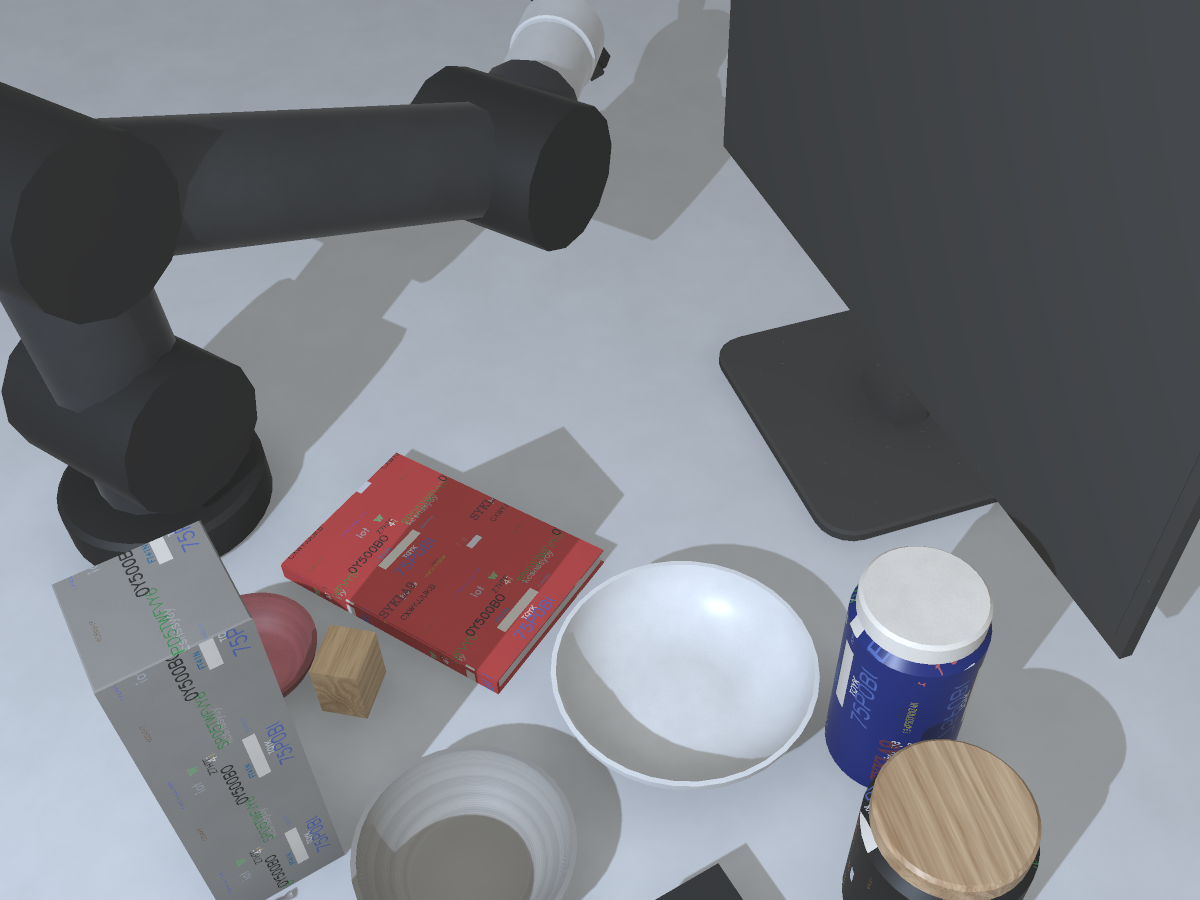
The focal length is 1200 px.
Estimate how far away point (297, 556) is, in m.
0.80
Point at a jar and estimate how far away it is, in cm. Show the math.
Pixel: (944, 828)
Endpoints: (858, 819), (1040, 819)
Span in pixels = 1040 - 858 = 182 px
True span ~ 8.4 cm
Distance = focal length * true span / span in pixels = 1200 * 8.4 / 182 = 55.4 cm
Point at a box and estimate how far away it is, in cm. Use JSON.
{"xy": [201, 712], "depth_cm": 52.9}
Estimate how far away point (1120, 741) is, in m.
0.70
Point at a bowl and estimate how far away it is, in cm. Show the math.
Pixel: (685, 675)
Endpoints: (551, 676), (819, 676)
Span in pixels = 819 - 551 = 268 px
True span ~ 15.7 cm
Distance = focal length * true span / span in pixels = 1200 * 15.7 / 268 = 70.3 cm
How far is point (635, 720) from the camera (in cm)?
71.7
